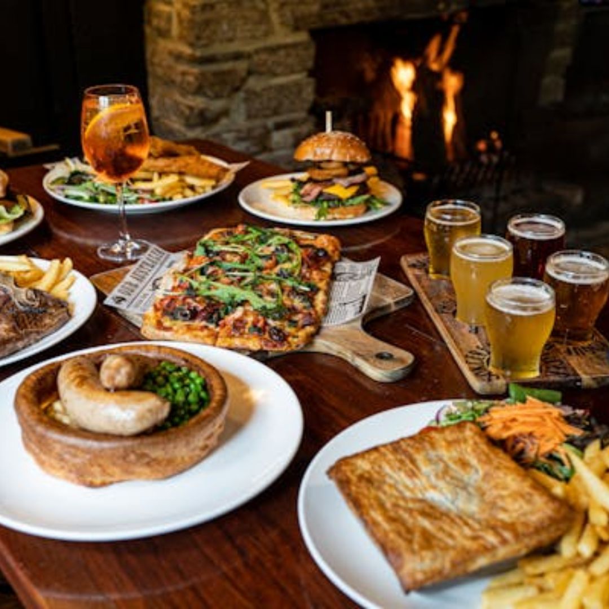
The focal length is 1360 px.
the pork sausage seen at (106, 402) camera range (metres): 1.15
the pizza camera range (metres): 1.47
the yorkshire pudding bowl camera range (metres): 1.14
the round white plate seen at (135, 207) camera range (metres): 1.81
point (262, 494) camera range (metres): 1.19
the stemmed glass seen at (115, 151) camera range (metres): 1.66
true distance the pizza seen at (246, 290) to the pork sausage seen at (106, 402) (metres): 0.35
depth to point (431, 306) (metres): 1.50
